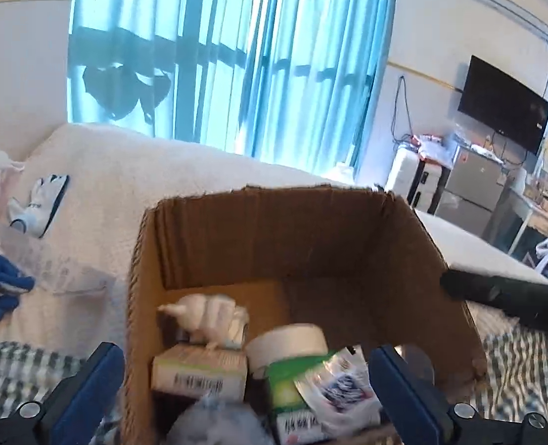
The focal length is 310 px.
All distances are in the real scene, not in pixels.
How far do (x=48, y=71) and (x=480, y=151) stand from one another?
6.694ft

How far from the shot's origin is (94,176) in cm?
50.2

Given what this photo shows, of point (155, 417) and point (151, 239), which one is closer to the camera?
point (155, 417)

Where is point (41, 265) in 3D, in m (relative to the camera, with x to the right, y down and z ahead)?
(-0.308, 0.048, 0.316)

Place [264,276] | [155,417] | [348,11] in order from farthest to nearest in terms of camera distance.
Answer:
[348,11] > [264,276] > [155,417]

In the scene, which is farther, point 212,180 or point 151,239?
point 212,180

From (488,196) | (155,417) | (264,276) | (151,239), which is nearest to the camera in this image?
(155,417)

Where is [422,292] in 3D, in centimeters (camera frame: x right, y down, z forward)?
(15.0, 6.6, 27.3)

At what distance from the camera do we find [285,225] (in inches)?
12.63

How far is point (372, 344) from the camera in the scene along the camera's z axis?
0.335m

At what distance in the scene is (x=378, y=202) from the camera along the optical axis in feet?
1.047

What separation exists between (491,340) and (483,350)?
0.629 ft

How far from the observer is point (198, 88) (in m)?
1.470

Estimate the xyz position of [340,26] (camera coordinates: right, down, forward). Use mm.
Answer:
(489, -1382, 1779)

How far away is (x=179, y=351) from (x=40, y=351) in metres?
0.184

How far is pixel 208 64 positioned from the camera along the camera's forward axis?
1.508m

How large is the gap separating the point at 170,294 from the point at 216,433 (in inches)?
8.42

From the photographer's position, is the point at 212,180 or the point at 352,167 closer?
the point at 212,180

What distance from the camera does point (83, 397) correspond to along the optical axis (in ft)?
0.207

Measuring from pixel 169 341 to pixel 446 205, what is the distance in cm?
179.4

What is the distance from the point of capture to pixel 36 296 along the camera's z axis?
0.970 ft

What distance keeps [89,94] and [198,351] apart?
1008 mm

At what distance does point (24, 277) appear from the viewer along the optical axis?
0.977 feet
